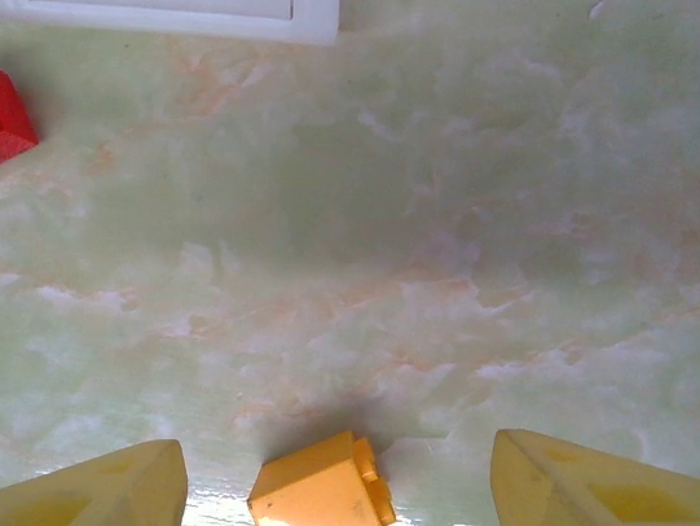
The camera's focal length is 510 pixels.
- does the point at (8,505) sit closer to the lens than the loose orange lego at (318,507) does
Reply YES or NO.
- YES
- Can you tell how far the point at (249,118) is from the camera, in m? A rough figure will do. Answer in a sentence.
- From where the picture was taken, the point at (249,118) is about 0.20 meters away.
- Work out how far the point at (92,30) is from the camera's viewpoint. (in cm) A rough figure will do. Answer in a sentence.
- Along the camera's viewing axis, the point at (92,30) is 20 centimeters out.
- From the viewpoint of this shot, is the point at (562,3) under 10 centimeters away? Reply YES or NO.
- NO
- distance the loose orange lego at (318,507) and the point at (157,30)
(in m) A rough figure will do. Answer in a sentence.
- The loose orange lego at (318,507) and the point at (157,30) sit about 0.17 meters from each other.
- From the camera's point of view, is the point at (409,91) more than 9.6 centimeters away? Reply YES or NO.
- YES
